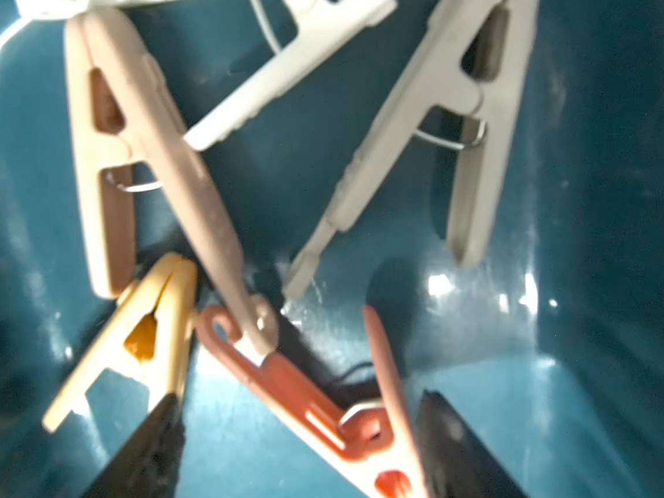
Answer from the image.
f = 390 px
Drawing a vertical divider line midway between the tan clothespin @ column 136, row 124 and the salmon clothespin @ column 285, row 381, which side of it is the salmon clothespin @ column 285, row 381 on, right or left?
right

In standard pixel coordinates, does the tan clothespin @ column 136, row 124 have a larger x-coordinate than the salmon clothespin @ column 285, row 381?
no

